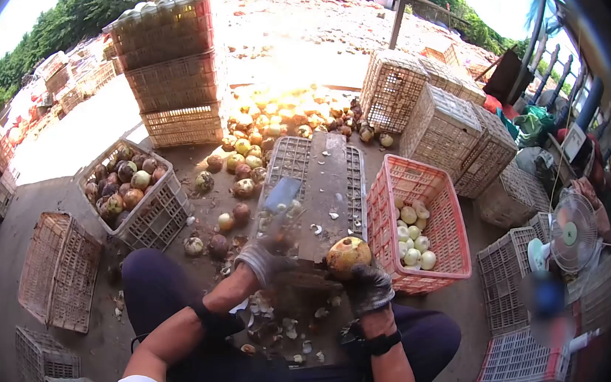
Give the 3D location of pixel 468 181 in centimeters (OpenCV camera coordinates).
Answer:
(94.4, -6.7, 106.1)

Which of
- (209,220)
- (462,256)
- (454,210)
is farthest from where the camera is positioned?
(209,220)

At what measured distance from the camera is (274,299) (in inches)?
29.21

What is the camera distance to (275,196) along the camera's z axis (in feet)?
2.253

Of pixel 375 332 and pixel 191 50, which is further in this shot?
pixel 191 50

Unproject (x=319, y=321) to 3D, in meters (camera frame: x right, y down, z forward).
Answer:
(0.058, 0.472, 0.723)

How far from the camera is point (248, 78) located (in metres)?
1.644

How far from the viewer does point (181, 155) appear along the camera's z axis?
110.1 cm

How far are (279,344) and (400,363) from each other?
0.510m

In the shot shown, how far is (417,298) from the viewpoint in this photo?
0.797 m

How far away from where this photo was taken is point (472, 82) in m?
1.169

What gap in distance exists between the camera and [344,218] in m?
0.667

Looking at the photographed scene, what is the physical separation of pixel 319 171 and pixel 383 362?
1.958 ft

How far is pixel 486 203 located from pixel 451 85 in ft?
2.537

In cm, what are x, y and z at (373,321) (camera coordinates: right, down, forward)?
(12.1, 22.0, 33.0)

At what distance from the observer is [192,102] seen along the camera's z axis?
0.944 metres

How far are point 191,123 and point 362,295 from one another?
113.6 centimetres

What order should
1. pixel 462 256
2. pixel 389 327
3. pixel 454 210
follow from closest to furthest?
pixel 389 327 → pixel 462 256 → pixel 454 210

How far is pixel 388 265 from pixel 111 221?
93.5 centimetres

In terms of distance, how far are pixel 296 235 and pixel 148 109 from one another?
1.000 meters

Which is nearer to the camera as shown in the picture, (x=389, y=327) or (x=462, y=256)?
(x=389, y=327)

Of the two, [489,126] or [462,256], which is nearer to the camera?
[462,256]

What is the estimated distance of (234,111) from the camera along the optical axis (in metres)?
1.201
